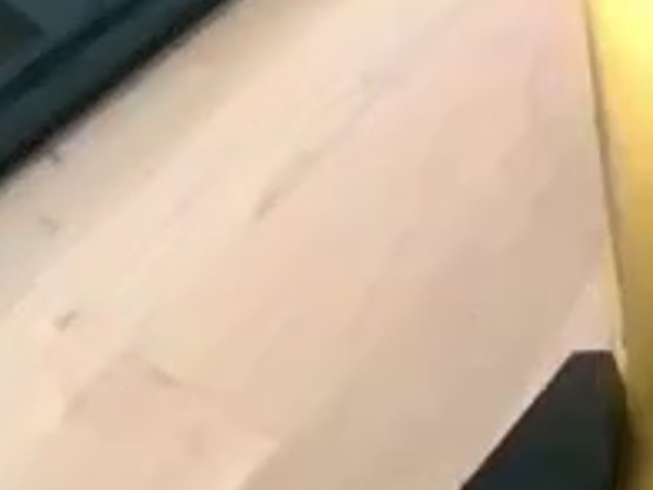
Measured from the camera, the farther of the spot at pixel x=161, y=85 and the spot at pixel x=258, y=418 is the spot at pixel x=161, y=85.
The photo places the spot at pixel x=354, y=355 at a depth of 0.31 m.
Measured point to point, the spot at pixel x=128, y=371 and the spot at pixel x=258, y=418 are 0.04 m apart.
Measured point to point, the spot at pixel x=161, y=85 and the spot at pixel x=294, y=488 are 0.15 m apart.
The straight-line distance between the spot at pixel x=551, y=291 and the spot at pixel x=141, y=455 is 0.13 m.
